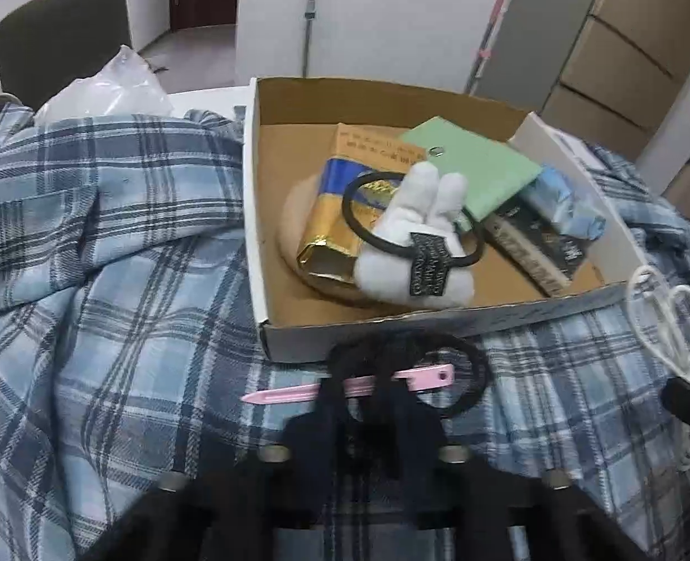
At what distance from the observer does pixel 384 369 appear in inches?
4.64

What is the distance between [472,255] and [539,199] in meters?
0.105

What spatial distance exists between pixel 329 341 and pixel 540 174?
0.161m

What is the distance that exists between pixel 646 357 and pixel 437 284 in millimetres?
204

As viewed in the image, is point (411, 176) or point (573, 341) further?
point (573, 341)

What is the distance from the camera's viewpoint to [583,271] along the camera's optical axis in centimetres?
20.4

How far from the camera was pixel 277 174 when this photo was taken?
0.198m

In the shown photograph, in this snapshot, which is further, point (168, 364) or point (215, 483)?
point (168, 364)

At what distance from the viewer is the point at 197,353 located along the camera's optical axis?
5.08 inches

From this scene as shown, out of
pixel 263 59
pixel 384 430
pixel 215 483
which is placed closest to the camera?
pixel 215 483

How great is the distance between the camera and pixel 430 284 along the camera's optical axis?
108 millimetres

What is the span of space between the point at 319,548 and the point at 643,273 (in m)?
0.246

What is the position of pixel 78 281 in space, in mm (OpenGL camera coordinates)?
(-128, 2, -127)

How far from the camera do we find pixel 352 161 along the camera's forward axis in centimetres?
15.3

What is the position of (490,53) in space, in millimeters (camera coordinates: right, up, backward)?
(553, 907, -1044)

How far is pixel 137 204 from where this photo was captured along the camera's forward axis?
0.485 ft

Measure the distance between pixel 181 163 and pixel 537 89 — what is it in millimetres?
1081

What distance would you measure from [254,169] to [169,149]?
0.066m

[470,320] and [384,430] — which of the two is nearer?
[384,430]

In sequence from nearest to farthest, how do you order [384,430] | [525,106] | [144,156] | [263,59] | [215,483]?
[215,483] < [384,430] < [144,156] < [525,106] < [263,59]

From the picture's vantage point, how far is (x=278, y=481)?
70 millimetres

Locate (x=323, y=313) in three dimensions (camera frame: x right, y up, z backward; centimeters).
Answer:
(-0.9, -1.5, -15.2)

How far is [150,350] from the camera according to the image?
0.408 ft
